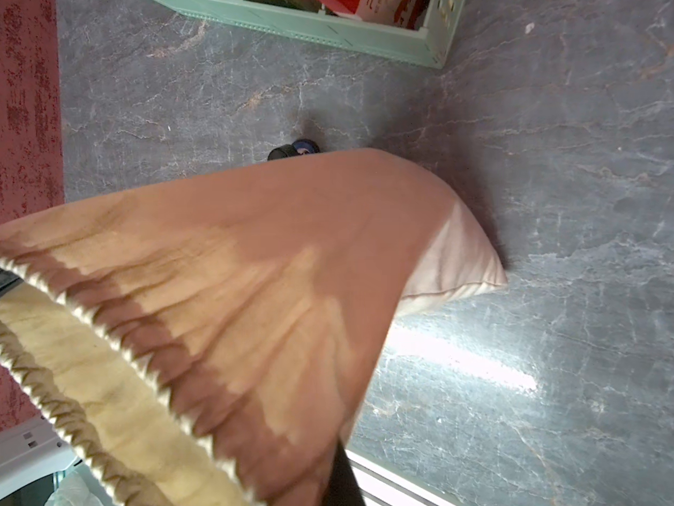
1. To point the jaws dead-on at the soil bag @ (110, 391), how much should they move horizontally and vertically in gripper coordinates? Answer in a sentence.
The gripper should go 0.075 metres to the left and 0.020 metres down.
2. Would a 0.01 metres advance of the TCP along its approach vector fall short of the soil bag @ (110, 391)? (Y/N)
Y
